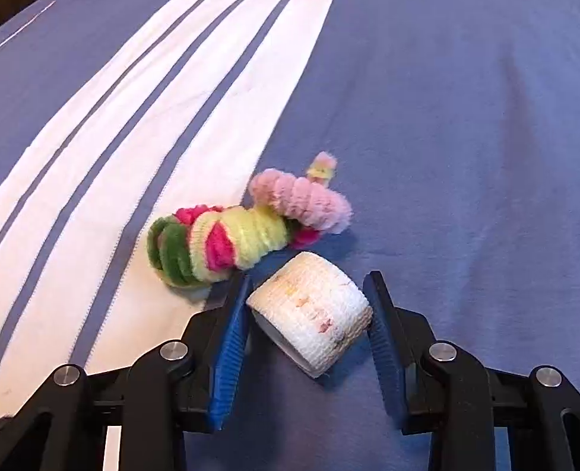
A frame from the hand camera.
the spot at pixel (534, 105) camera range - 7.1 in.
the wide bed at (512, 71) camera distance - 7.9 in.
the spot at pixel (392, 127) camera depth - 7.1 in.
measured depth of the spot at pixel (317, 131) - 7.3 in.
the spot at pixel (513, 209) distance to camera - 5.6 in.
lens-to-spot at pixel (344, 146) distance - 7.0 in.
camera-to-spot at pixel (490, 147) distance - 6.5 in.
